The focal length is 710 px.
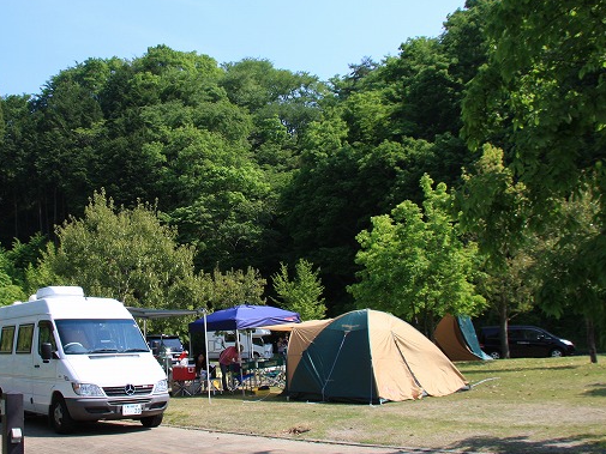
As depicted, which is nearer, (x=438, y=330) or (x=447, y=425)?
(x=447, y=425)

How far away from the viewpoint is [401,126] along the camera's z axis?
45.9 metres

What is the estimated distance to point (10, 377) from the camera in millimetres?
14946

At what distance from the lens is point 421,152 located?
42349 millimetres

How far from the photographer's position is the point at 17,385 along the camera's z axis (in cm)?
1462

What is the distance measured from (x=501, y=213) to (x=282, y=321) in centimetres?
1475

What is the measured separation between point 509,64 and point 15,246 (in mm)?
59699

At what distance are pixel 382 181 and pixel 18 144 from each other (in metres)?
37.8

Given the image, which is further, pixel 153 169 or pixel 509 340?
pixel 153 169

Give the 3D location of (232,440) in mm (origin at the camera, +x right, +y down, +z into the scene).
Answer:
(-1176, 3523, 11778)

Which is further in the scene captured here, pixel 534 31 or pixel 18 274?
pixel 18 274

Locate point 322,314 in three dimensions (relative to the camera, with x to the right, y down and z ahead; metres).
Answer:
(0.96, 4.55, 37.40)

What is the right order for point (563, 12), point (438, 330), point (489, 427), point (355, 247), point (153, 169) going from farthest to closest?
point (153, 169)
point (355, 247)
point (438, 330)
point (489, 427)
point (563, 12)

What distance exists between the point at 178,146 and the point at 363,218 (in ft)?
64.3

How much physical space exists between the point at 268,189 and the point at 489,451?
1785 inches

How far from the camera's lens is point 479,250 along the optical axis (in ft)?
26.6

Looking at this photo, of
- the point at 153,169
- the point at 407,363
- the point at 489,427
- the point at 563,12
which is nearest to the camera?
the point at 563,12

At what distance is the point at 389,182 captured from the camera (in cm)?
4380

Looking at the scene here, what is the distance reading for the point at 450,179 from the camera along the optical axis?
134ft

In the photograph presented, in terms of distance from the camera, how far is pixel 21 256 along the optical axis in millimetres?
58563

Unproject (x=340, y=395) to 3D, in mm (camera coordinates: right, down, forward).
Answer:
(859, 3994, 17079)

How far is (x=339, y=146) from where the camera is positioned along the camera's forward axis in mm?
49160

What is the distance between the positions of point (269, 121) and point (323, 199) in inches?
849
